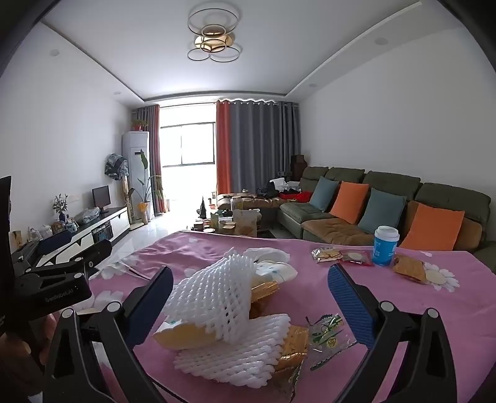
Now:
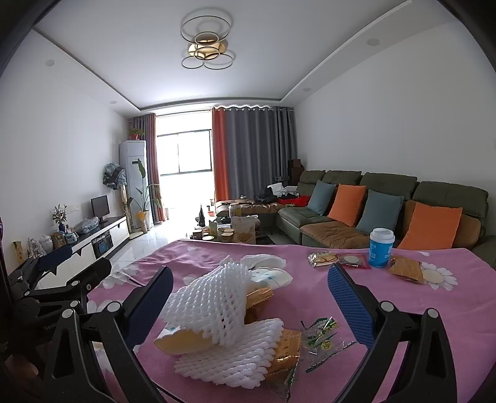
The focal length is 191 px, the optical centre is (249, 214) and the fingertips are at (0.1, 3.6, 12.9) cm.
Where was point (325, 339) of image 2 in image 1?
[331, 336]
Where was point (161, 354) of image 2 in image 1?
[160, 348]
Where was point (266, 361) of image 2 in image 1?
[273, 359]
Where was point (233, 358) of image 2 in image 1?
[238, 355]
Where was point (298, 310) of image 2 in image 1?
[302, 306]
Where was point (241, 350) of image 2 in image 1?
[246, 347]
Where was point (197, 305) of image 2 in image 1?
[200, 298]
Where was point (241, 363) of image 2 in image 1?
[247, 360]
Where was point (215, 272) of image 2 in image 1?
[219, 263]
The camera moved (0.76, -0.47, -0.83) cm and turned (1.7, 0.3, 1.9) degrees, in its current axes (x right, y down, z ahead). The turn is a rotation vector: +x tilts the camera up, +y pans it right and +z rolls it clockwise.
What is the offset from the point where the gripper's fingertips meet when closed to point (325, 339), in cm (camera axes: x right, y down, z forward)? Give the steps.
Match in image 1: (331, 336)
Lens distortion: too large to triangulate
Estimated depth ≈ 17.5 cm
Right of the camera ≈ 9.0 cm
Down from the camera ≈ 14.7 cm
From the fingertips = (right, down, depth) - fingertips = (9.0, 14.7, 17.5) - (0.1, 3.6, 12.9) = (8.9, 11.1, 4.6) cm
Between the fingers? no
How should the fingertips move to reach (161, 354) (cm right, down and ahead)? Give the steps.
Match in image 1: (160, 348)
Lens distortion: too large to triangulate
Estimated depth ≈ 17.1 cm
Right of the camera ≈ -10.9 cm
Down from the camera ≈ 17.5 cm
From the fingertips = (right, down, depth) - fingertips = (-10.9, 17.5, 17.1) - (0.1, 3.6, 12.9) = (-11.0, 13.9, 4.2) cm
Between the fingers? no
